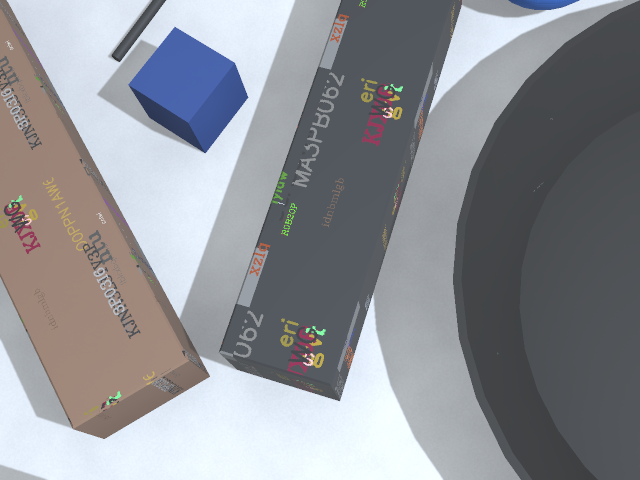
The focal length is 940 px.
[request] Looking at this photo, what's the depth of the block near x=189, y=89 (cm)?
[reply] 37.5 cm.
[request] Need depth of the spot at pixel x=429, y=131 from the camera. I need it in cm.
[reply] 39.3 cm.
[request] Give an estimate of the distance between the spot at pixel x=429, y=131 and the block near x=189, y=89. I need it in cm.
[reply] 10.1 cm.
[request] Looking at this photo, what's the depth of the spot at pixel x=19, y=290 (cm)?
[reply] 35.0 cm.
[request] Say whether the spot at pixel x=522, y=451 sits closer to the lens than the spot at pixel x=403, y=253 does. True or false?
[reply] True.
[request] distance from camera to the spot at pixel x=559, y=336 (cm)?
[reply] 35.7 cm.
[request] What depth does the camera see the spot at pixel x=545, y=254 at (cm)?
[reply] 36.8 cm.
